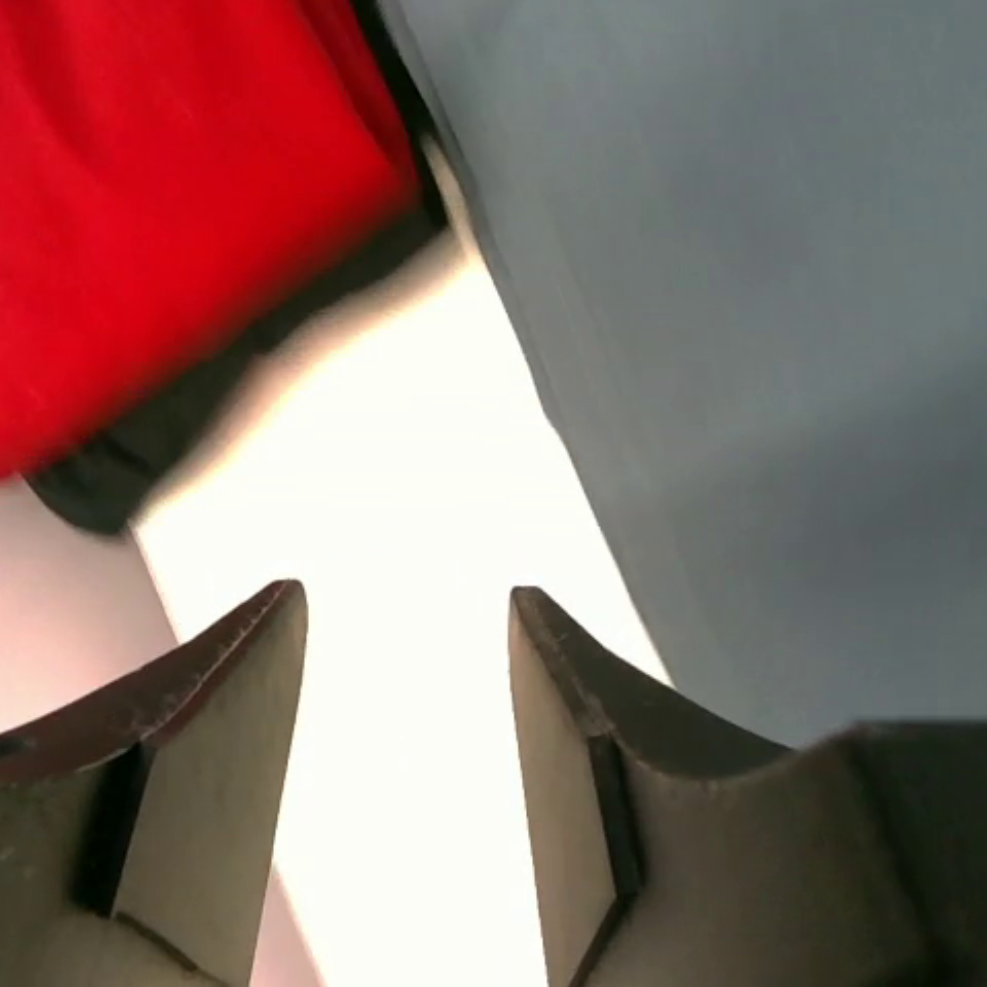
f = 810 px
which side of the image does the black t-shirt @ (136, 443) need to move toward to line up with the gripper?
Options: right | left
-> right
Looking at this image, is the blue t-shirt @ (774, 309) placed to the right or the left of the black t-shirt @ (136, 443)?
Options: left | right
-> right
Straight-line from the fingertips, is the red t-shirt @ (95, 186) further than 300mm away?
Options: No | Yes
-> No
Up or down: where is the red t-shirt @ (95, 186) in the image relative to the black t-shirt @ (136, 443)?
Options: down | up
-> up
